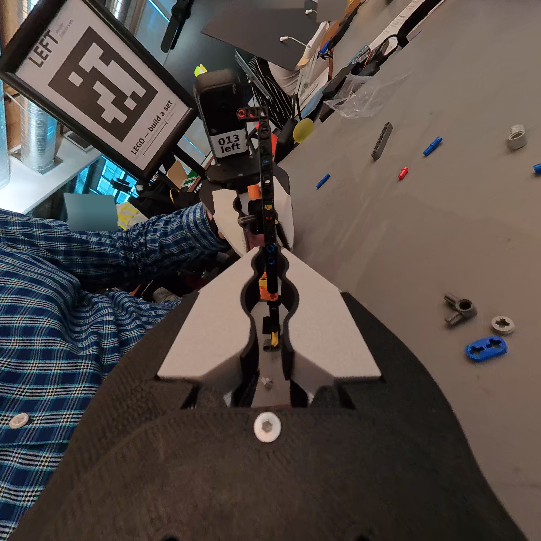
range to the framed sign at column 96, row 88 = 19.7 inches
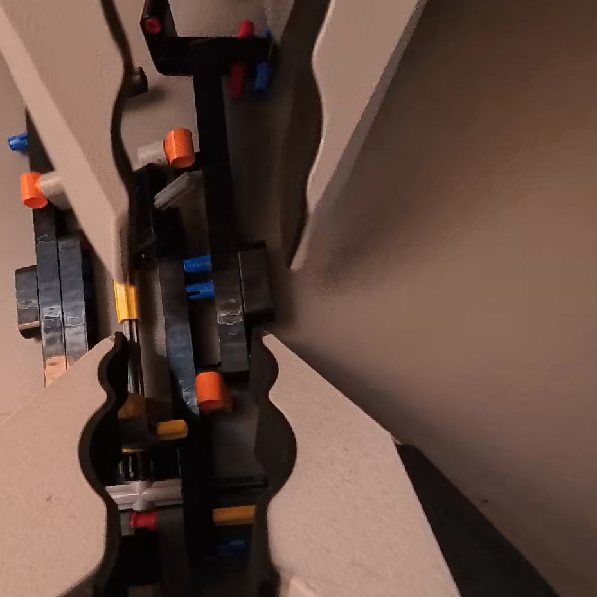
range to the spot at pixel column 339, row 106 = 4.5 inches
